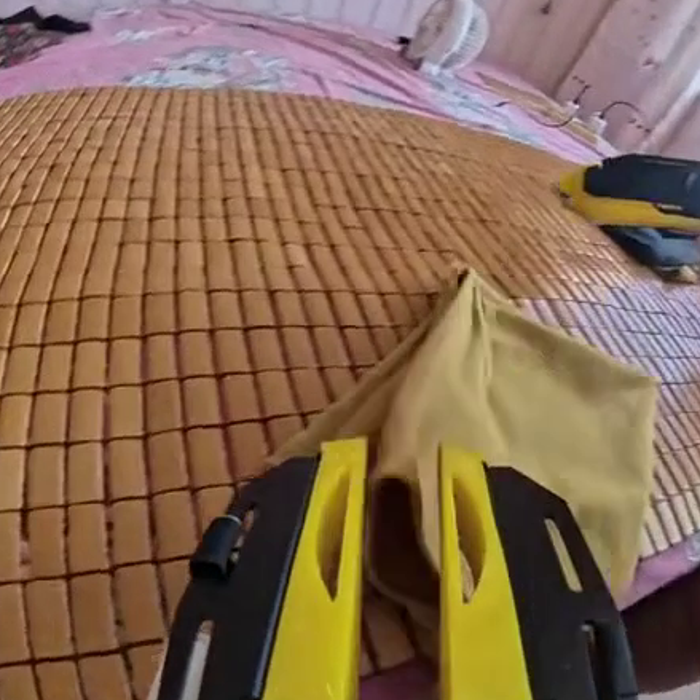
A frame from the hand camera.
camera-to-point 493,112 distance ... 1181 millimeters
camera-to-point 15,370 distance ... 285 millimeters
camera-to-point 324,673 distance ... 58 millimeters
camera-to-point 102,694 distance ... 167 millimeters
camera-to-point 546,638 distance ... 59 millimeters
